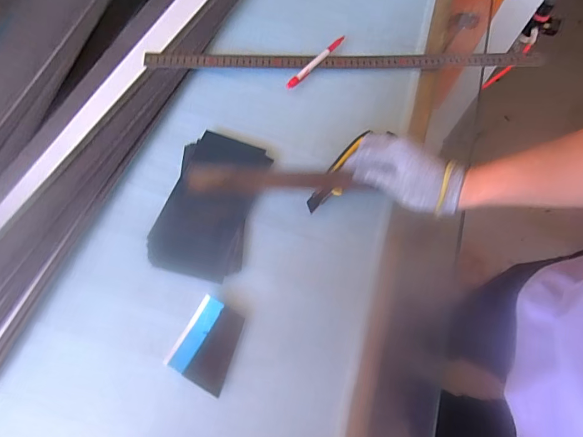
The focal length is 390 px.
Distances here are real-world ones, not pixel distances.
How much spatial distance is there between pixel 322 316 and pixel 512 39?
0.942 metres

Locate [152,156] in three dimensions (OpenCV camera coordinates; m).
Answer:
(-0.196, -0.088, 0.550)

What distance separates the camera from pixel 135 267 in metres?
0.500

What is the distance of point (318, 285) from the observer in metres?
0.498

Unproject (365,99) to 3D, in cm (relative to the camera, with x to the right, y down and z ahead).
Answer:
(11.4, -18.3, 59.6)

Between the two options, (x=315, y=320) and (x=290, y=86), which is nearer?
(x=315, y=320)

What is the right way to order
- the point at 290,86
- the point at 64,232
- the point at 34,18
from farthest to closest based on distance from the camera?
the point at 34,18 → the point at 290,86 → the point at 64,232

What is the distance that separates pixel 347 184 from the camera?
0.479 metres

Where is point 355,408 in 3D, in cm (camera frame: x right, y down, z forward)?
(7.4, 22.2, 45.0)

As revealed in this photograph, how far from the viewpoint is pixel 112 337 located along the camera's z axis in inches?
18.35

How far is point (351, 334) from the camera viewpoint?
481 millimetres

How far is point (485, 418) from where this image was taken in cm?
65.5

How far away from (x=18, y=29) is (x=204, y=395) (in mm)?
647

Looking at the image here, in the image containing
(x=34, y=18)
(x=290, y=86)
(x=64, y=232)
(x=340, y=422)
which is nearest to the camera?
(x=340, y=422)

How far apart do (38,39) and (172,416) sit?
2.008ft

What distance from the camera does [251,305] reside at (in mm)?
482

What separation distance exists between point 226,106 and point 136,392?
404 millimetres

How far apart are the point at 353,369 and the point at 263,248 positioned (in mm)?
185

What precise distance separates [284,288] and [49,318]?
288 mm

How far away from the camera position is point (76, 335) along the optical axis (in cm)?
46.8

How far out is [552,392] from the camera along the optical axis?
352 mm

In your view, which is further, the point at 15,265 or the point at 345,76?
the point at 345,76
